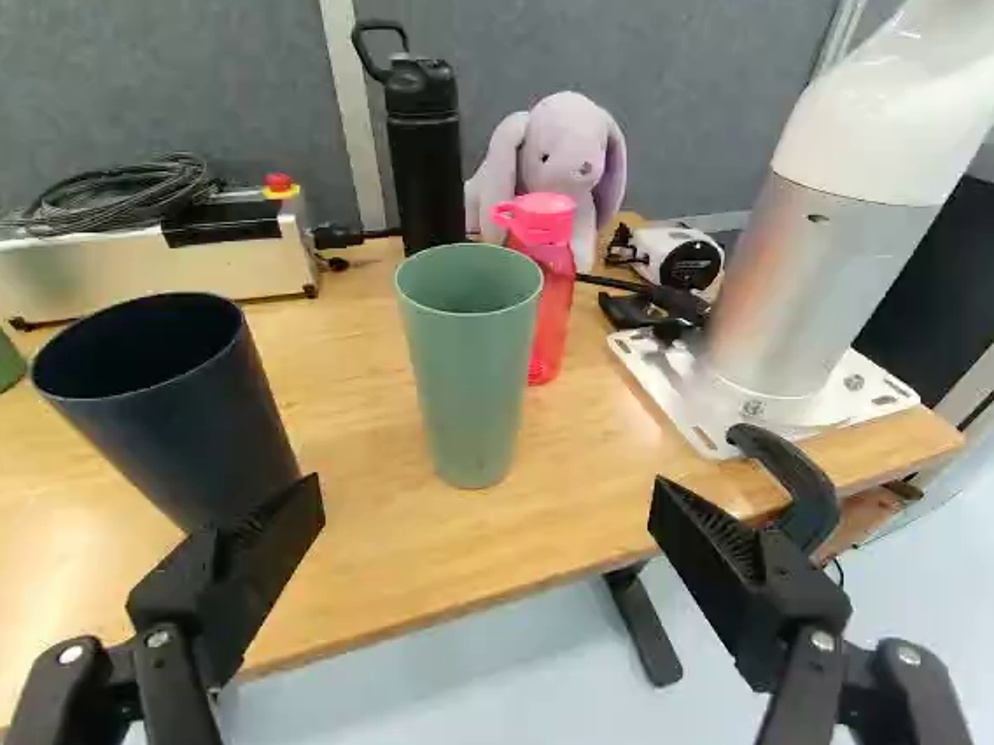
A box must be placed so both the dark cup @ (184, 403) and the green cup @ (471, 382) are to its left in the image. Which one should it sit just beside, the dark cup @ (184, 403) or the green cup @ (471, 382)?
Answer:
the green cup
Starting at the middle of the photo, does the path to the dark cup @ (184, 403) head away from or towards the right border?
Answer:
away from
